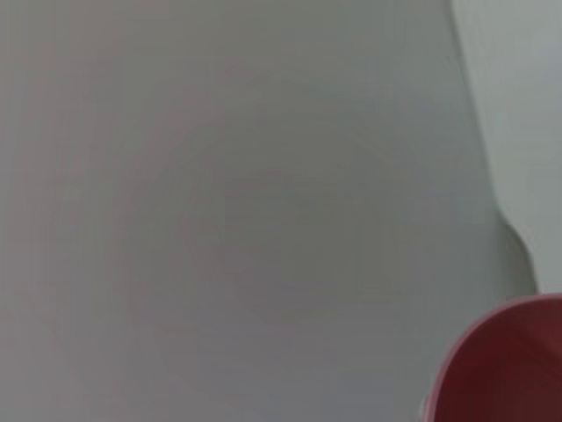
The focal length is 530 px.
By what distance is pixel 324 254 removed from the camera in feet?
1.402

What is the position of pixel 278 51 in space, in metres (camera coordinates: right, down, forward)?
(0.003, -0.143, 0.475)

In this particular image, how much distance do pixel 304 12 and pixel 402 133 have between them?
0.143 meters

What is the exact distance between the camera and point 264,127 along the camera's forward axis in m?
0.449

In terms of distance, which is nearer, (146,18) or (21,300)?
(21,300)

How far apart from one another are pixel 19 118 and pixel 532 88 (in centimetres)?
39.7

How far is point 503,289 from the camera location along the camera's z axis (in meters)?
0.473

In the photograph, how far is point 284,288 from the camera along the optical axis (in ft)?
1.346

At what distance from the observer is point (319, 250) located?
0.427m

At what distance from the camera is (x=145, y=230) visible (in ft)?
1.309

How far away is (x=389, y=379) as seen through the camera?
1.354 ft

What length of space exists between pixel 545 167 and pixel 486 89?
3.84 inches

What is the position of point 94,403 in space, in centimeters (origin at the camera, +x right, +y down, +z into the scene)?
(-11.9, 12.5, 35.5)

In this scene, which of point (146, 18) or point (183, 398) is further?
point (146, 18)

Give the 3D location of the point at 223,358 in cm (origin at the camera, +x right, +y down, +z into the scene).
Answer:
(-3.7, 10.4, 38.4)

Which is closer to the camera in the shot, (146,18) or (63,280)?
(63,280)

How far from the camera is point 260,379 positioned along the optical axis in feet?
1.258

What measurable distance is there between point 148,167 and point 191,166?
1.30 inches

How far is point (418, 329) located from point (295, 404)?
0.120 metres

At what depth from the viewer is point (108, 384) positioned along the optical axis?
36.1 centimetres

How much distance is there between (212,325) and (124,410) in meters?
0.080
